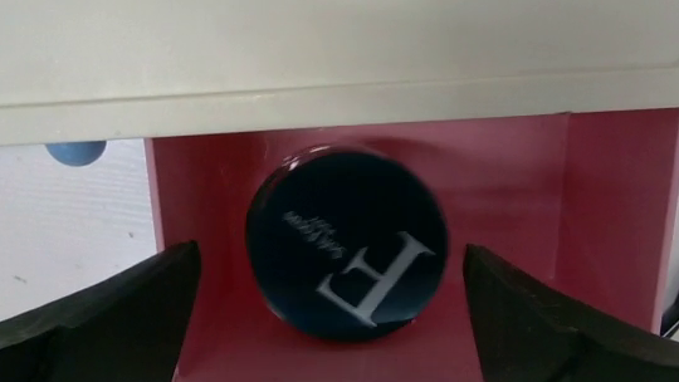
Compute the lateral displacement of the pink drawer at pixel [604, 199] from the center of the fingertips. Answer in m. 0.103m to the right.
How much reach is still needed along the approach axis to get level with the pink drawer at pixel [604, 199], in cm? 3.7cm.
